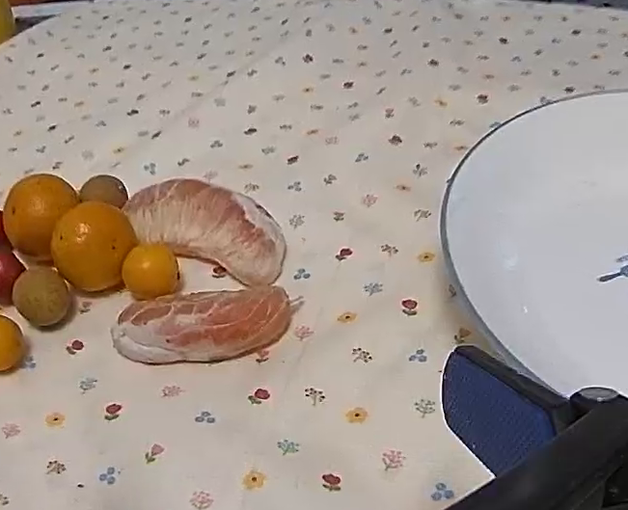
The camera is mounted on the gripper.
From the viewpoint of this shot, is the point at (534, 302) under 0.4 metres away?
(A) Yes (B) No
A
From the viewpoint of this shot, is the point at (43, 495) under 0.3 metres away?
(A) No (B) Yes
B
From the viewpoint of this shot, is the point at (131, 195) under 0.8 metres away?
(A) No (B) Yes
B
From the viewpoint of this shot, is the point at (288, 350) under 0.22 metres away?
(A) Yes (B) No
B
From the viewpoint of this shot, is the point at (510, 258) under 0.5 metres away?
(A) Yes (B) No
A
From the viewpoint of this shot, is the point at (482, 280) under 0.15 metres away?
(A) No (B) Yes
A
